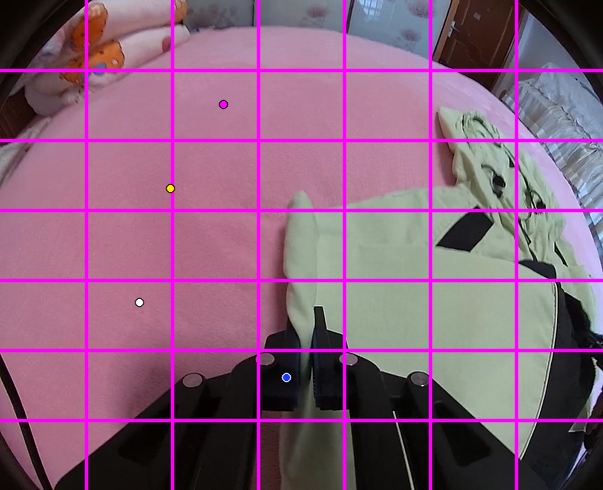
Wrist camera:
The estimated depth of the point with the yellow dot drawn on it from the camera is 161 mm.
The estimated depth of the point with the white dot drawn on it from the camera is 117 mm.
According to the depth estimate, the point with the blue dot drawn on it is 73 mm from the camera.
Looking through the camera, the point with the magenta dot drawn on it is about 232 mm away.
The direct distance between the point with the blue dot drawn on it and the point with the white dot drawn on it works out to 107 mm.
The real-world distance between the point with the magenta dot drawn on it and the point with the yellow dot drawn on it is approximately 151 mm.
